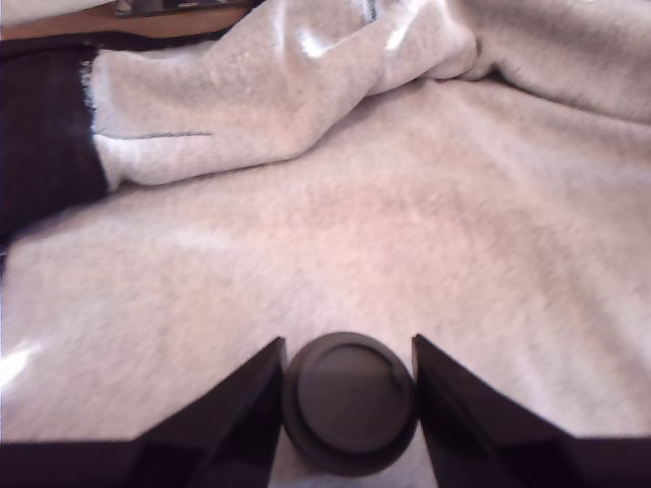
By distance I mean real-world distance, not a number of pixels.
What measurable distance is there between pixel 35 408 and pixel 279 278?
91 mm

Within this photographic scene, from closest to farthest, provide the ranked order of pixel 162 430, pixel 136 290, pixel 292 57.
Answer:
pixel 162 430 → pixel 136 290 → pixel 292 57

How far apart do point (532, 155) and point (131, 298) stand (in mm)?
206

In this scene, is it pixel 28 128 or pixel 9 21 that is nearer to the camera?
pixel 28 128

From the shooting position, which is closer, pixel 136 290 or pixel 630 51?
pixel 136 290

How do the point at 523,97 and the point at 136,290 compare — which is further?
the point at 523,97

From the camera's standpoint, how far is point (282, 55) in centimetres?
24.0

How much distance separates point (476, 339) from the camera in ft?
0.562

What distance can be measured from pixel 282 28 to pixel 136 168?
0.353 ft

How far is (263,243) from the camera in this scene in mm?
197

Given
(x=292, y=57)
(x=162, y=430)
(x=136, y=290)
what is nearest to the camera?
(x=162, y=430)

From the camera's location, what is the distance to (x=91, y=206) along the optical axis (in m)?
0.207

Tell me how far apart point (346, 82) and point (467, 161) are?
7.4 centimetres

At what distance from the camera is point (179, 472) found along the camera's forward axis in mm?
67

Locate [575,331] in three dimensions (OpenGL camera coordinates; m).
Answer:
(0.093, -0.034, -0.175)

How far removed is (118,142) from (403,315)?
0.469 ft

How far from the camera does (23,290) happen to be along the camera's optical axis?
0.578ft

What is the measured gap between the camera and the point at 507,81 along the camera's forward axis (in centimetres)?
28.4

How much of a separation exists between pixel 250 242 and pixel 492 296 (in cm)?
10.2

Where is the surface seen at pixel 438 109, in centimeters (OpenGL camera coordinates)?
(6.4, 7.7, -26.7)

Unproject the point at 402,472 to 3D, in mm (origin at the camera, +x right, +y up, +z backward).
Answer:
(22, -70, -140)

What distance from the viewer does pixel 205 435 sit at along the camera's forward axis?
8.1 centimetres

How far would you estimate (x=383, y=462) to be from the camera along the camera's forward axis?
10.2cm
